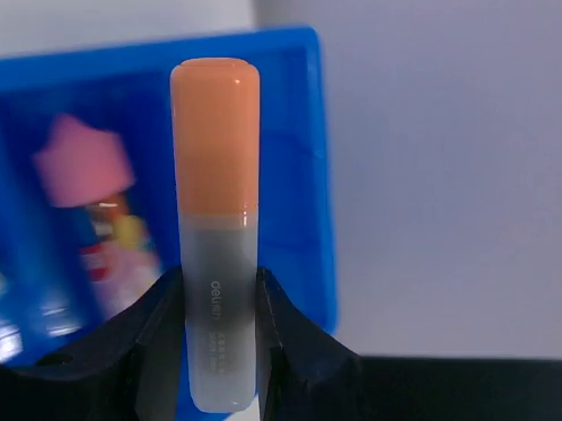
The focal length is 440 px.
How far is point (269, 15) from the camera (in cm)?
34.2
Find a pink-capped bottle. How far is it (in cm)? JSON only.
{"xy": [86, 185], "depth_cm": 21.5}
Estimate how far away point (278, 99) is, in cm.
27.0
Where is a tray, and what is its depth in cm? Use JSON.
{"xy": [308, 168], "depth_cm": 27.1}
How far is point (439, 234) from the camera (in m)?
0.306
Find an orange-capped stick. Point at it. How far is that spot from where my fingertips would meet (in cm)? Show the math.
Where the fingertips would meet: at (219, 278), depth ≈ 14.9 cm
Orange-capped stick: at (216, 236), depth ≈ 12.8 cm
Forward = object depth − fingertip depth = 12.8 − 14.9 = -2.1 cm
Right of the fingertips ≈ 0.0 cm
Down from the fingertips ≈ -1.5 cm
Total distance = √(forward² + right² + down²) = √((-2.1)² + 0.0² + (-1.5)²) = 2.6 cm
